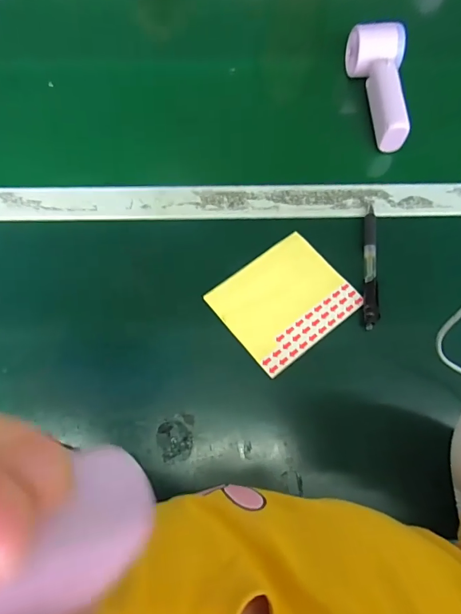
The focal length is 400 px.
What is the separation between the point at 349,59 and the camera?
506 millimetres

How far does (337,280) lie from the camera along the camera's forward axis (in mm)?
399

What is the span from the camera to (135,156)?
0.618 metres

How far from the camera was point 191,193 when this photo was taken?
43.2 cm

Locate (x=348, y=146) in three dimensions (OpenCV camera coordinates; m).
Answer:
(0.157, -0.216, 0.535)

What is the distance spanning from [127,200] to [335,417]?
341 mm

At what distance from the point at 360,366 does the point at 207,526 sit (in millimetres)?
265

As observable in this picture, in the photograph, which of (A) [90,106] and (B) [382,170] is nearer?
(B) [382,170]

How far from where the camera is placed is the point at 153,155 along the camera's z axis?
62.4cm

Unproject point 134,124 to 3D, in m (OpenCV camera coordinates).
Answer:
(-0.147, -0.280, 0.606)

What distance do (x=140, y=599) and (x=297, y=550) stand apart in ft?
0.283

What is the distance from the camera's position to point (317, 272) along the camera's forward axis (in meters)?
0.403

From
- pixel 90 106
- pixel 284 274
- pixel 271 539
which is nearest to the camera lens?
pixel 271 539

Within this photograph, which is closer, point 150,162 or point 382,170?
point 382,170

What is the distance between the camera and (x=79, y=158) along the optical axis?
592 mm

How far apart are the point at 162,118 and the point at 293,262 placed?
364 millimetres

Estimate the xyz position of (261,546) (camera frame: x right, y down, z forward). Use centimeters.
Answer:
(1.7, 13.4, 22.8)

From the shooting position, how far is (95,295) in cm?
70.8

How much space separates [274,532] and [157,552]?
0.225 ft

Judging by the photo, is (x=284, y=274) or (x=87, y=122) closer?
(x=284, y=274)

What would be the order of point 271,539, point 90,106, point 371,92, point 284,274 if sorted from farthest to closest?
1. point 90,106
2. point 371,92
3. point 284,274
4. point 271,539

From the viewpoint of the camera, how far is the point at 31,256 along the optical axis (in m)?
0.689

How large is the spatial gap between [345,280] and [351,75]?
0.295 metres
